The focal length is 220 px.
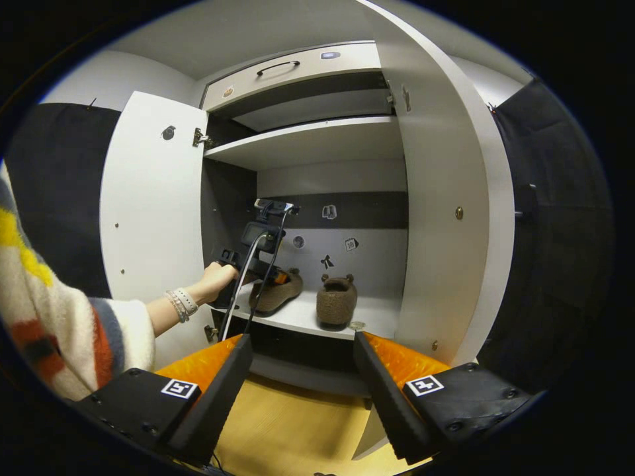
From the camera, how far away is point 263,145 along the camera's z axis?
454 millimetres

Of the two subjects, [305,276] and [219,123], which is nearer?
[219,123]

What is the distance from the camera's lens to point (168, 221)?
1.260 feet

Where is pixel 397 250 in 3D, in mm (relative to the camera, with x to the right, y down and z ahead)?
(234, 39, 587)

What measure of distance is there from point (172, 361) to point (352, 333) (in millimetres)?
446

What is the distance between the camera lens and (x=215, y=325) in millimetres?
498

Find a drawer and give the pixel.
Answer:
[286, 69]

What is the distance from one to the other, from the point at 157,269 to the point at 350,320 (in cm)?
44.3

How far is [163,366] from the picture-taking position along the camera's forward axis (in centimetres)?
31.0

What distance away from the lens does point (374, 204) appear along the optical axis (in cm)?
60.2

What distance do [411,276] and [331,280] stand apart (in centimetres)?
24.0

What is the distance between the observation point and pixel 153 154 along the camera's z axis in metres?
0.319

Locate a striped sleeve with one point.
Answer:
(67,324)

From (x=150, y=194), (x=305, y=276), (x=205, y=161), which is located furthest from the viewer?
(x=305, y=276)

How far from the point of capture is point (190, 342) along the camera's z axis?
40.6 cm

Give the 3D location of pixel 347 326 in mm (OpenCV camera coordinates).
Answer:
(65, 206, 399)

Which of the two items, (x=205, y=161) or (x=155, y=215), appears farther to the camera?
(x=205, y=161)

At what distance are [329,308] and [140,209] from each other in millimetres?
450

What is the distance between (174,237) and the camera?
40.1cm
